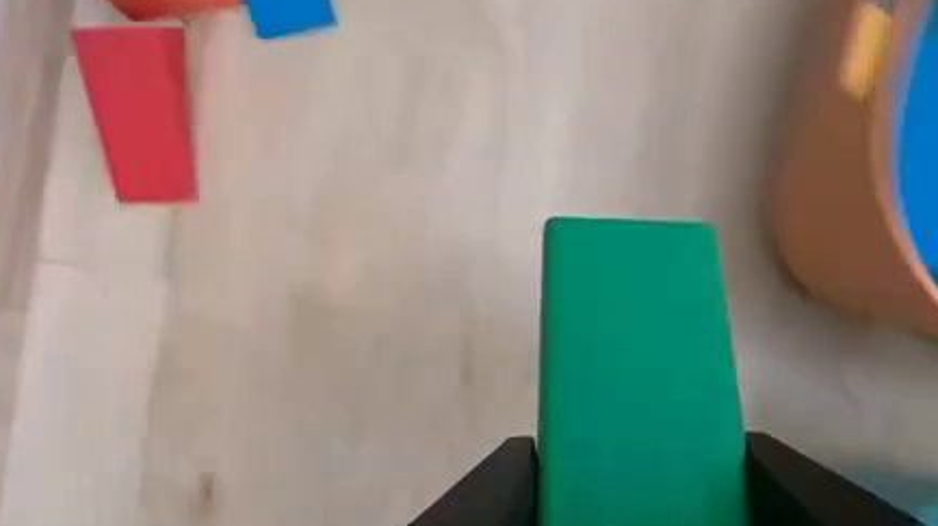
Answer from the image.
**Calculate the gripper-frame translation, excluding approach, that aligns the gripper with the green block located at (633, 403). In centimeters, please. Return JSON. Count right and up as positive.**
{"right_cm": -0.1, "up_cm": 1.2}

